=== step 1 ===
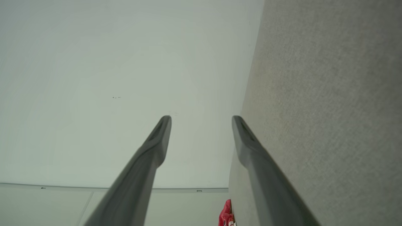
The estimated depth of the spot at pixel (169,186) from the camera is 109.6 centimeters.
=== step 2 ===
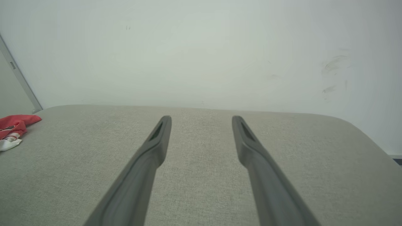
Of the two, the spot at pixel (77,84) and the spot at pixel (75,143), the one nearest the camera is the spot at pixel (75,143).
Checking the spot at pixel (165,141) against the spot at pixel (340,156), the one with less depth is the spot at pixel (165,141).
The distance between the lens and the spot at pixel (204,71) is 60.1 centimeters.
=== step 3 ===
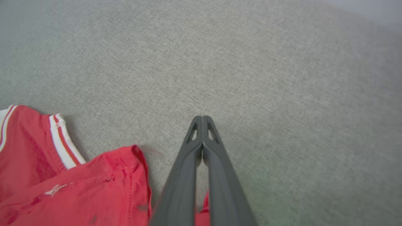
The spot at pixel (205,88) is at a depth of 15.6 centimeters.
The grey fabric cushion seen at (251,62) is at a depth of 16.1 centimeters.
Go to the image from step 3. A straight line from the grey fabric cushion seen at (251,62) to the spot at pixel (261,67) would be 1.1 centimeters long.
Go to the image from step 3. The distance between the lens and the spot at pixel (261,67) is 15.8 centimeters.
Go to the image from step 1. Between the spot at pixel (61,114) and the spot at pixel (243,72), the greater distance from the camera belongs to the spot at pixel (61,114).
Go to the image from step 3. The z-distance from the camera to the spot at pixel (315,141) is 13.0 centimeters.
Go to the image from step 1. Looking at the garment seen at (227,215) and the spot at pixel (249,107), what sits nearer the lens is the spot at pixel (249,107).
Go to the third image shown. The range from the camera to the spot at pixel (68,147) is 14.5 centimeters.
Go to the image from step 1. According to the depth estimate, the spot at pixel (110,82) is 61.8 centimeters from the camera.
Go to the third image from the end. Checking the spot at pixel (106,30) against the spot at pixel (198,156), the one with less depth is the spot at pixel (106,30).
